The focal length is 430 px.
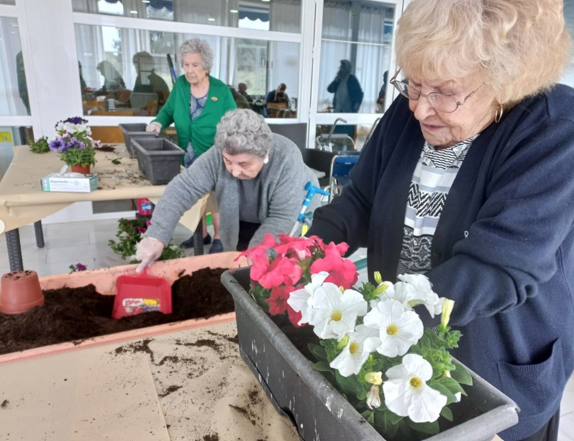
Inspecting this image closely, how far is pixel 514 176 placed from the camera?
0.77 metres

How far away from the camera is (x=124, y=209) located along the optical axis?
14.7 ft

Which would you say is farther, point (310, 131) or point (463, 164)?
point (310, 131)

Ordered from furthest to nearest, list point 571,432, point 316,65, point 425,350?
point 316,65, point 571,432, point 425,350

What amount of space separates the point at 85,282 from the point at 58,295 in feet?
0.32

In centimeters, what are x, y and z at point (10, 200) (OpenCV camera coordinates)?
(-128, -9, 201)

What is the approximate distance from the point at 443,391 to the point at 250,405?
1.47 ft

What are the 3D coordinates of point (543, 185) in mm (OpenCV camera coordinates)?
(433, -60, 735)

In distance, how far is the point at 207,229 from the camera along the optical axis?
13.2ft

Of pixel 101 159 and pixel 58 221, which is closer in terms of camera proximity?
pixel 101 159

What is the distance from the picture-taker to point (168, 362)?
101cm

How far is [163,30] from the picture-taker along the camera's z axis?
4.14 m

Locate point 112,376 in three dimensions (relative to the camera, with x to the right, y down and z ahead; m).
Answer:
(-0.38, 0.34, 0.95)

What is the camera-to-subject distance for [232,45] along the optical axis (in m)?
4.50

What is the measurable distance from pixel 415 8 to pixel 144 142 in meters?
2.28

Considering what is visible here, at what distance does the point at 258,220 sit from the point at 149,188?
62 centimetres

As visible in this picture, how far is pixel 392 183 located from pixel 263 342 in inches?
18.9

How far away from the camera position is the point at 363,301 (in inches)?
22.6

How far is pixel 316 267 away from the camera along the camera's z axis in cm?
68

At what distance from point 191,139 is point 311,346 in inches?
107

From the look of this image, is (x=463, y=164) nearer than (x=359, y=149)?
Yes

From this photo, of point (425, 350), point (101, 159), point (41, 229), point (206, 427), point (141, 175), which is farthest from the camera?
point (41, 229)

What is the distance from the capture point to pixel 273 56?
186 inches
